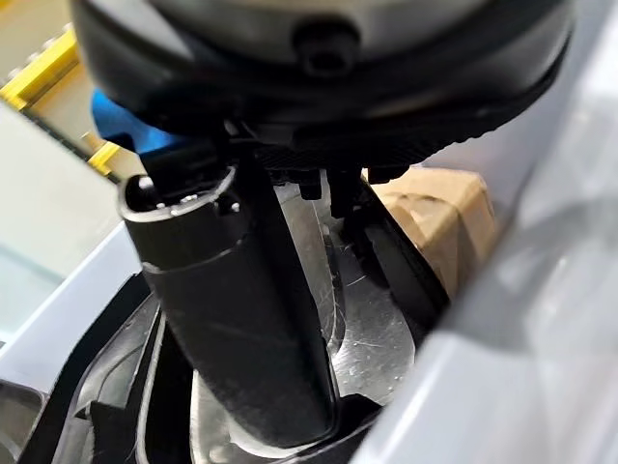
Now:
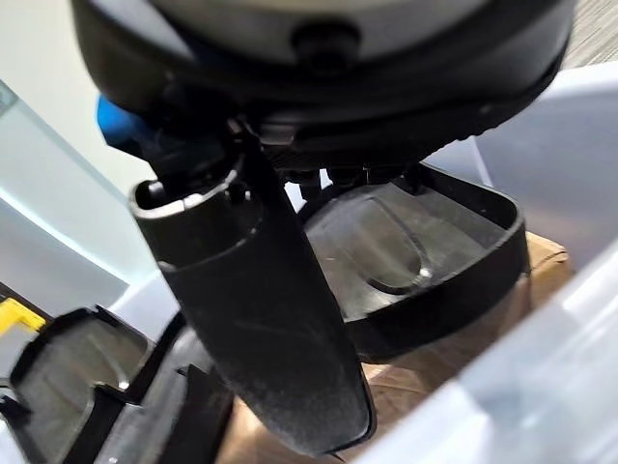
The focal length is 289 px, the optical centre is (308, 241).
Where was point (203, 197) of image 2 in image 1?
moved
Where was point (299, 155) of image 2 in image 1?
on the gripper
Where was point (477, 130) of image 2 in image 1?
on the gripper
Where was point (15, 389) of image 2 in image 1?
out of view
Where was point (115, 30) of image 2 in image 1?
on the gripper
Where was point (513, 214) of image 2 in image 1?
hidden
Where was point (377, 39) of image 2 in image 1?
on the gripper
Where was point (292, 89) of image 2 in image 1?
on the gripper
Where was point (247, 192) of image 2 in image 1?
on the gripper
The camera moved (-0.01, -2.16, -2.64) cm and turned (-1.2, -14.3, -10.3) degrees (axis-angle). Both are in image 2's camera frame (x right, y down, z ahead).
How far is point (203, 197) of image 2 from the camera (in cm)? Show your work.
Match in image 1: it moved, so can't triangulate
Depth by eye ≈ 5.7 cm
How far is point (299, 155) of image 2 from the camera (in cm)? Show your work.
Match in image 1: it moves with the camera, so can't triangulate
Depth by eye ≈ 7.0 cm
